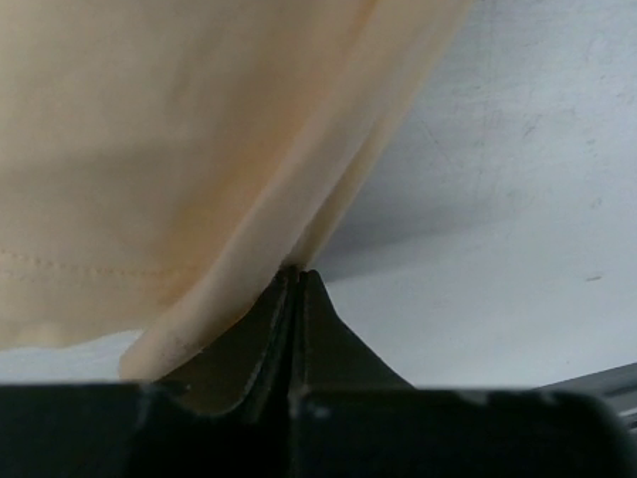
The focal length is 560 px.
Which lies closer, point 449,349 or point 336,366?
point 336,366

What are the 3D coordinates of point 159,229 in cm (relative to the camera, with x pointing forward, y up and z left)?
(13.1, 0.2, 3.7)

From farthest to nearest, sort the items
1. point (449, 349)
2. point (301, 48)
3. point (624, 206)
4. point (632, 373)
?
1. point (632, 373)
2. point (449, 349)
3. point (624, 206)
4. point (301, 48)

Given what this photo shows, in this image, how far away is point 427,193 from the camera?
5.83 inches

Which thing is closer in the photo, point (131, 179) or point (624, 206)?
point (131, 179)

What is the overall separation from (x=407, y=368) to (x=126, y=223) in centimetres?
10.9

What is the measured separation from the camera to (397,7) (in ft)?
0.373

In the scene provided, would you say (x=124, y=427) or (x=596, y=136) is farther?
(x=596, y=136)

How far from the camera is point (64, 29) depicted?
0.330 feet

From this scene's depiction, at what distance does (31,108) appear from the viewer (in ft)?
0.352

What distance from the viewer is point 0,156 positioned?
111mm

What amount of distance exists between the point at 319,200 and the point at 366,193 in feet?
0.045

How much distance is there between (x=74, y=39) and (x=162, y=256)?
5.3 cm

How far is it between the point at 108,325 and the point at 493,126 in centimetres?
10.9

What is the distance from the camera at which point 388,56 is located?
0.387 ft

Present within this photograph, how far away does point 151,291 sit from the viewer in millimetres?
138

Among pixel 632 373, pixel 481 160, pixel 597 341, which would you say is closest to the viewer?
pixel 481 160

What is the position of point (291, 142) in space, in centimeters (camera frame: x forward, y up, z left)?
(12.6, 2.2, 0.6)

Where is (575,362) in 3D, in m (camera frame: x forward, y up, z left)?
(0.218, -0.048, -0.100)

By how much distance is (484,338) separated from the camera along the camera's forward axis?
19.3 cm

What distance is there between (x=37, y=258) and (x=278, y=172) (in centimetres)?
5.7

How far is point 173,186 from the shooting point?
12.6 centimetres

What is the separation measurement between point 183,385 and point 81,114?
0.209 ft
